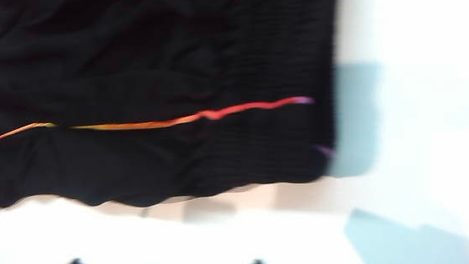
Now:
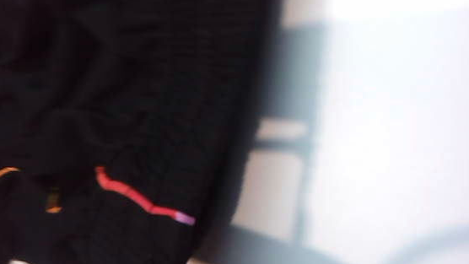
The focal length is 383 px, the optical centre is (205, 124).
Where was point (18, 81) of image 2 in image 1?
[48, 46]
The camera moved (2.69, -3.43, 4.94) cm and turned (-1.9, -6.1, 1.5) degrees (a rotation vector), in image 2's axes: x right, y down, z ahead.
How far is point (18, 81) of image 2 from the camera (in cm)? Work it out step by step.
Match in image 1: (48, 46)
Lens distortion: small
Corrected for the turn = (48, 46) rotated by (1.9, 6.1, -1.5) degrees = (91, 39)
Parallax in x = 91 − 18 = 73 px
Pixels from centre = 91 − 205 = -114 px
Depth = (focal length × move right − pixels from centre × move ahead) ÷ parallax = (383 × 2.69 − (-114) × 4.94) ÷ 73 = (1030.27 − (-563.16)) ÷ 73 = 1593.43 ÷ 73 = 21.8 cm
